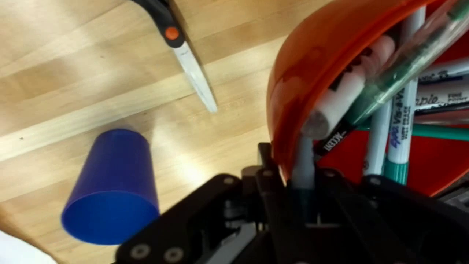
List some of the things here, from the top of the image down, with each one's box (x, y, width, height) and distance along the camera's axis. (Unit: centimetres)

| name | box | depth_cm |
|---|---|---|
| green marker | [314, 0, 155, 160] | 10.0 |
| black-handled scissors | [131, 0, 86, 112] | 21.9 |
| white marker | [384, 7, 42, 178] | 13.2 |
| white marker | [302, 35, 93, 104] | 11.3 |
| white object | [173, 41, 44, 72] | 25.9 |
| white object | [302, 65, 63, 74] | 11.3 |
| white object | [415, 78, 54, 33] | 13.9 |
| white object | [363, 101, 29, 75] | 14.2 |
| blue plastic cup | [62, 129, 97, 116] | 29.3 |

